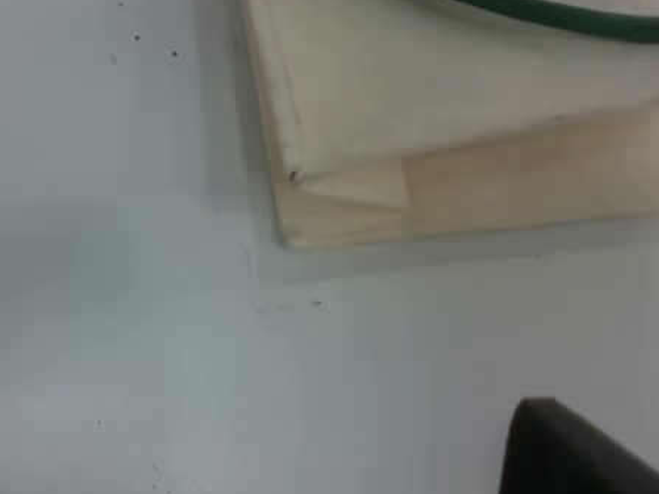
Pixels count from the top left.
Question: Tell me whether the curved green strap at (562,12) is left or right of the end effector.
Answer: That's right.

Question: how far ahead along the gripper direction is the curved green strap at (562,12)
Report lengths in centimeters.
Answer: 28.6 centimetres along the approach axis.

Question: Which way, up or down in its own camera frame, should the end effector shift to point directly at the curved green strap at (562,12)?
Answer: Up, toward the curved green strap at (562,12).

